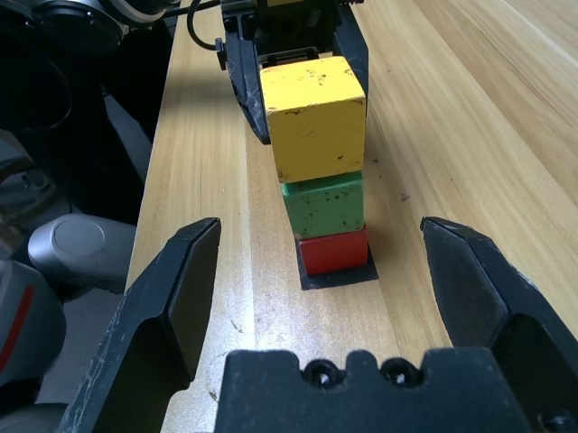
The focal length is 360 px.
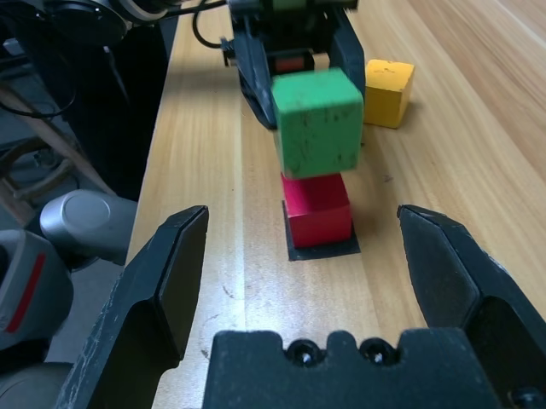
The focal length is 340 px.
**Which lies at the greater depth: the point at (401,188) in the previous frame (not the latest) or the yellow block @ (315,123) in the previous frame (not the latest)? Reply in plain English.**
Seen from the camera, of the point at (401,188) in the previous frame (not the latest) and the yellow block @ (315,123) in the previous frame (not the latest) the further one is the point at (401,188) in the previous frame (not the latest).

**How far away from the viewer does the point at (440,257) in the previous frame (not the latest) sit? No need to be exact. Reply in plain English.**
Measured from the camera, the point at (440,257) in the previous frame (not the latest) is 0.11 metres away.

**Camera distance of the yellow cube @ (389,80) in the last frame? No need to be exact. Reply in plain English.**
From where the picture was taken, the yellow cube @ (389,80) in the last frame is about 0.27 metres away.

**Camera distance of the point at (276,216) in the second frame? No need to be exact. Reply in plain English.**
The depth of the point at (276,216) in the second frame is 0.25 metres.

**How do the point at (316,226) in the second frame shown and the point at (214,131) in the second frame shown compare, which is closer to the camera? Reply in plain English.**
Of the point at (316,226) in the second frame shown and the point at (214,131) in the second frame shown, nearest the camera position is the point at (316,226) in the second frame shown.

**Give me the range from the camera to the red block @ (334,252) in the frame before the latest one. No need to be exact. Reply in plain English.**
The red block @ (334,252) in the frame before the latest one is at a depth of 0.21 metres.

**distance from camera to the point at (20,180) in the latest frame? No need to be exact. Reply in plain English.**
The camera depth at the point at (20,180) in the latest frame is 1.53 metres.

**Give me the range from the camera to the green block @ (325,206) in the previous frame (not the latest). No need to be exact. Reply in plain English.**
The green block @ (325,206) in the previous frame (not the latest) lies at roughly 0.18 metres from the camera.

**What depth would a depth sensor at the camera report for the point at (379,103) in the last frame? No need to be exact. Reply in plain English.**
The depth of the point at (379,103) in the last frame is 0.28 metres.

